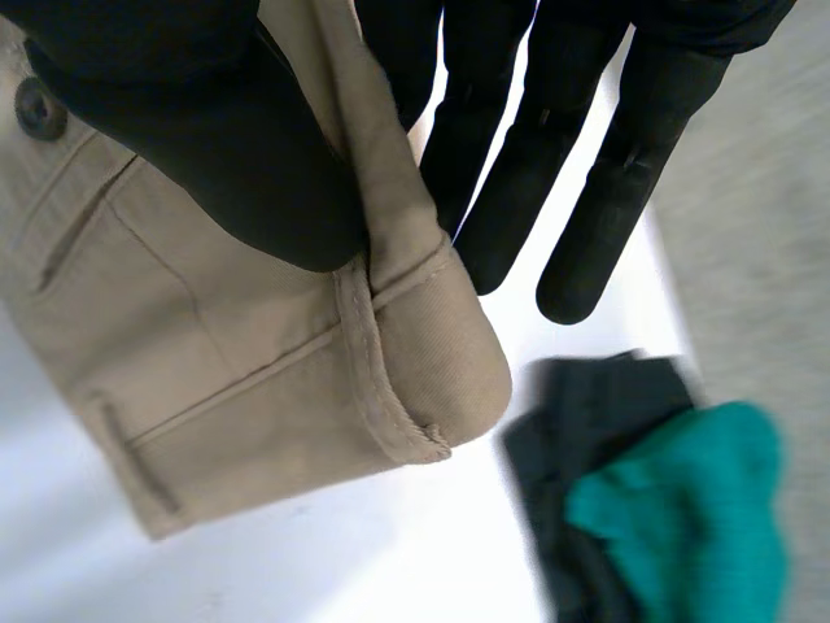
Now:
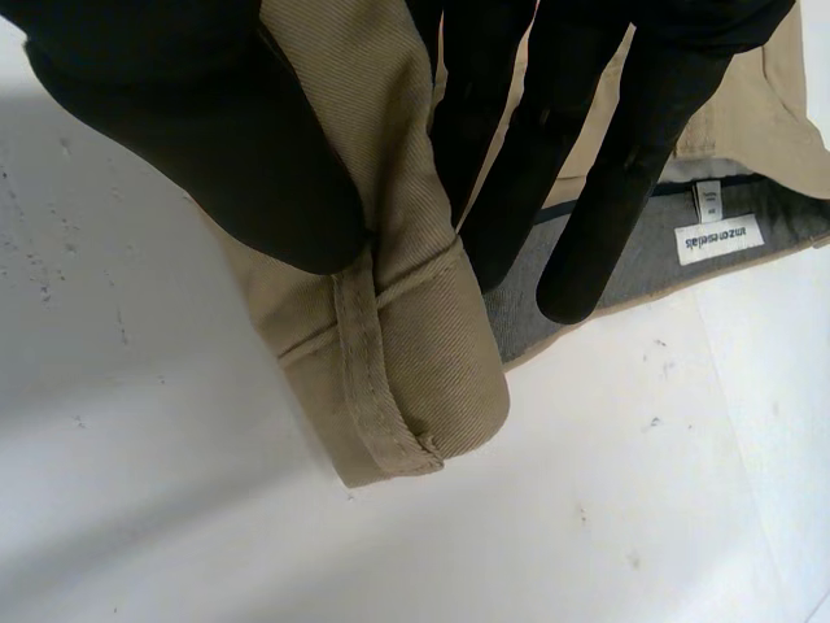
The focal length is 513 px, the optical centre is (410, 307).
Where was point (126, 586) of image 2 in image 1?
out of view
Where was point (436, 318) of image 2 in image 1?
moved
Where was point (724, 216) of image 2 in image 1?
hidden
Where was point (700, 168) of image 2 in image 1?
hidden
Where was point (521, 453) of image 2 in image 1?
[153, 556]
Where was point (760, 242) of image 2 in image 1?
hidden
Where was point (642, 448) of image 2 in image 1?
[287, 534]
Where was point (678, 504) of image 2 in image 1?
[324, 575]
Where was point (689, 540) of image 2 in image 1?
[334, 603]
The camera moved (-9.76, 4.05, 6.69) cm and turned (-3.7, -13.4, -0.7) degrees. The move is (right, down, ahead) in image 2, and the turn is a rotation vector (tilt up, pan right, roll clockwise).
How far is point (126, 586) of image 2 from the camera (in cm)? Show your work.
In image 1: out of view, so can't triangulate
Depth ~ 12.1 cm
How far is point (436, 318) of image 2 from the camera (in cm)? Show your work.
In image 1: it moved, so can't triangulate
Depth ~ 10.2 cm
